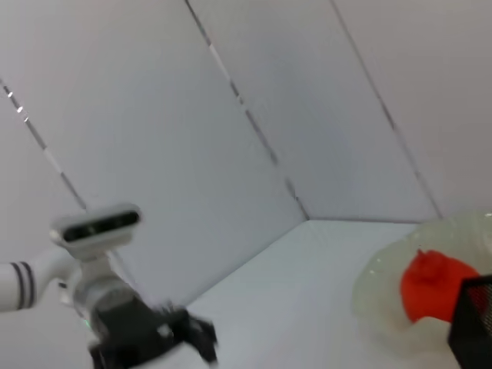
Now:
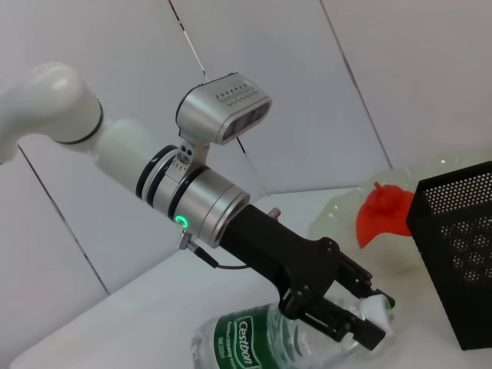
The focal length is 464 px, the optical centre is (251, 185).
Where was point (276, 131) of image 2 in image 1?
[316, 165]
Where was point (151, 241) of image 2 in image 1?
[196, 276]
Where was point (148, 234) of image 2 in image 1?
[193, 269]
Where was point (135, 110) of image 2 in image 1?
[177, 149]
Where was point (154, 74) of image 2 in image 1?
[194, 113]
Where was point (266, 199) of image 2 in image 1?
[308, 229]
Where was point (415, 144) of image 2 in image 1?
[461, 190]
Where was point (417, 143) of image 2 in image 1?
[463, 189]
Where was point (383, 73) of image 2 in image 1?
[424, 119]
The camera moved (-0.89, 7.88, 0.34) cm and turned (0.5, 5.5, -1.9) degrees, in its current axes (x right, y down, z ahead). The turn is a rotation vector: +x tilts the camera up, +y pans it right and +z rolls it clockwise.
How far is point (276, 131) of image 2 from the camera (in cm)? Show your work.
Same point in image 1: (316, 165)
Lens distortion: small
Corrected for the turn = (316, 165) rotated by (-0.5, -5.5, 1.9) degrees = (272, 171)
Shift in y = 171 - 131 = 40 px
Pixels from centre = 171 - 185 = -14 px
Depth = (focal length × move down - pixels from centre × move ahead) / shift = (464 × 7.88 - (-14) × 0.34) / 40 = (3656.32 - (-4.76)) / 40 = 3661.08 / 40 = 91.5 cm
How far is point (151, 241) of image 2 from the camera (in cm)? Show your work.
Same point in image 1: (196, 276)
Lens distortion: small
Corrected for the turn = (196, 276) rotated by (-0.5, -5.5, 1.9) degrees = (147, 279)
Shift in y = 279 - 241 = 38 px
Pixels from centre = 279 - 185 = 94 px
Depth = (focal length × move down - pixels from centre × move ahead) / shift = (464 × 7.88 - 94 × 0.34) / 38 = (3656.32 - 31.96) / 38 = 3624.36 / 38 = 95.4 cm
